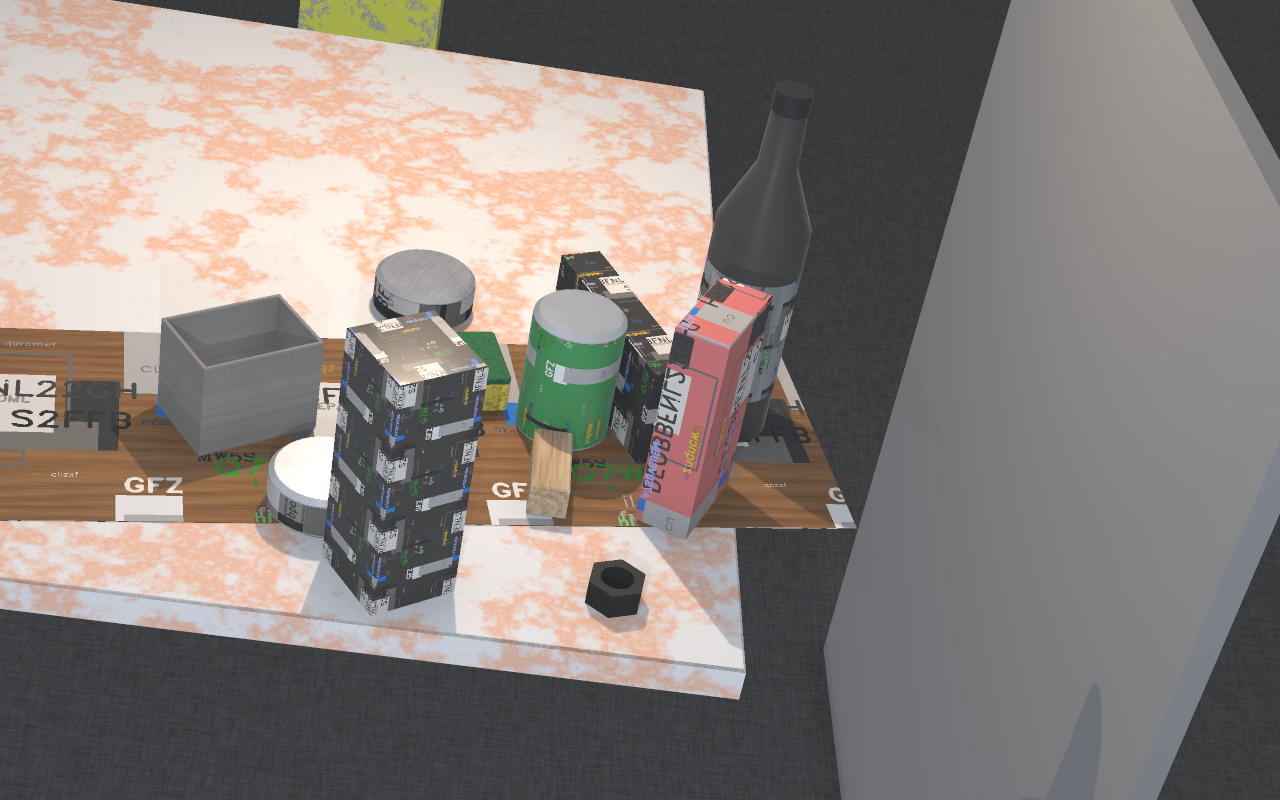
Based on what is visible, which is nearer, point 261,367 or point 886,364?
point 261,367

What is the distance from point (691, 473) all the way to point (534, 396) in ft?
0.51

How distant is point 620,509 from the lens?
160.8 cm

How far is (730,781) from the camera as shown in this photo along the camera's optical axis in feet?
8.12

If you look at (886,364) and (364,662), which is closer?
(364,662)

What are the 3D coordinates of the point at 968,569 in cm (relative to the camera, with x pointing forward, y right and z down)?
(206.2, 32.3, 16.7)

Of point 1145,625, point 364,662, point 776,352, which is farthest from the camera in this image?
point 364,662

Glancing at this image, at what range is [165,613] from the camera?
1.45 m

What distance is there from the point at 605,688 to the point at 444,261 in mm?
916

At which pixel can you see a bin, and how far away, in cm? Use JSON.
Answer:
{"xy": [239, 386], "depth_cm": 155.8}

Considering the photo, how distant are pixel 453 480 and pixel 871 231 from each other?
2317 millimetres

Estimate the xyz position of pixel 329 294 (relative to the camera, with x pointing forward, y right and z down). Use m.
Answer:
(1.788, -0.265, -0.090)

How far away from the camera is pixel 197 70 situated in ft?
6.84

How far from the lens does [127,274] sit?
176.1 cm

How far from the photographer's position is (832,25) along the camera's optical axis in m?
4.37

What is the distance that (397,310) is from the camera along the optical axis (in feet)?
5.75

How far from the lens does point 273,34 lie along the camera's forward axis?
2.18 metres

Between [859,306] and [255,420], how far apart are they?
6.459ft

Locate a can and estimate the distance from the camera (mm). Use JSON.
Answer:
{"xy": [424, 286], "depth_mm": 1758}
